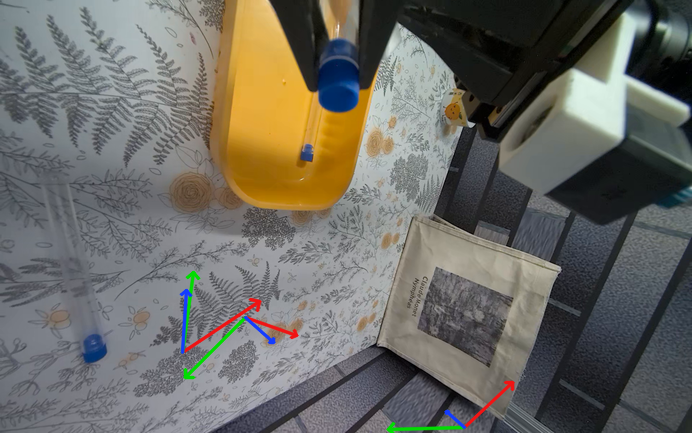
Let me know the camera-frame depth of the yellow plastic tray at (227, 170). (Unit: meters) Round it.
0.20 metres
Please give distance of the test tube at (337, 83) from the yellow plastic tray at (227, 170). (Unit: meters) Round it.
0.15 metres
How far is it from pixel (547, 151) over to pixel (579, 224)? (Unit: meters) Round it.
0.65 metres
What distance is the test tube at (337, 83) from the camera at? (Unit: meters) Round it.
0.08 metres
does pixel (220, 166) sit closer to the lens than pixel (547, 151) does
nope
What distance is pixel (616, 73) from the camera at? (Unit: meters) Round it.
0.09 metres
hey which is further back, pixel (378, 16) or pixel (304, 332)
pixel (304, 332)
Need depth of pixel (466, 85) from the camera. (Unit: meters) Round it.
0.15 metres
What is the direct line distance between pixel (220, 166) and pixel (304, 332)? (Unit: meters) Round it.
0.34 metres
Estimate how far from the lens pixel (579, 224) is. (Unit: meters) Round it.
0.54 metres
